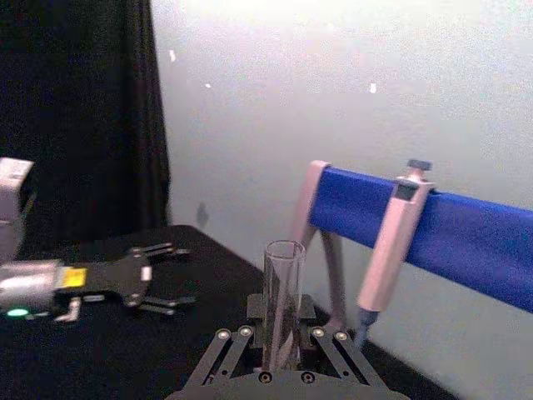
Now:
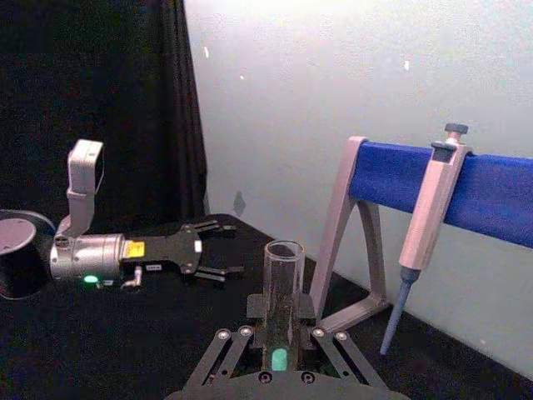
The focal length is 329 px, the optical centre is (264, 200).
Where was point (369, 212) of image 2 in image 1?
[331, 238]
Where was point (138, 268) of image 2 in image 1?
[76, 300]
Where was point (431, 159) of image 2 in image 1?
[394, 196]
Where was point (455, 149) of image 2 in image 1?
[417, 187]
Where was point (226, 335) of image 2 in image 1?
on the gripper
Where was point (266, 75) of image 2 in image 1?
[232, 86]
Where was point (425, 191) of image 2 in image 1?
[387, 229]
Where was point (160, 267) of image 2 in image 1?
[101, 298]
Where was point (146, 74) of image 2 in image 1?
[106, 76]
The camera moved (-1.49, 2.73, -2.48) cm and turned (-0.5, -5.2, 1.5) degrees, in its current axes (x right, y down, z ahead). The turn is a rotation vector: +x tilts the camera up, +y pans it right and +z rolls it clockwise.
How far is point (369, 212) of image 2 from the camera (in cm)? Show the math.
Match in image 1: (331, 238)
Lens distortion: small
With the camera's turn undone = (331, 238) rotated by (0.5, 5.2, -1.5) degrees = (364, 234)
Disparity in y = 234 - 212 = 22 px
Pixels from centre = 234 - 200 = 34 px
Depth = (focal length × move down - pixels from centre × move ahead) / disparity = (329 × 2.73 - 34 × (-2.48)) / 22 = (898.17 - (-84.32)) / 22 = 982.49 / 22 = 44.7 cm
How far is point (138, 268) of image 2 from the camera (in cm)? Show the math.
Match in image 1: (76, 300)
Lens distortion: small
With the camera's turn undone = (76, 300) rotated by (0.5, 5.2, -1.5) degrees = (117, 297)
Disparity in y = 297 - 268 = 29 px
Pixels from centre = 297 - 200 = 97 px
Depth = (focal length × move down - pixels from centre × move ahead) / disparity = (329 × 2.73 - 97 × (-2.48)) / 29 = (898.17 - (-240.56)) / 29 = 1138.73 / 29 = 39.3 cm
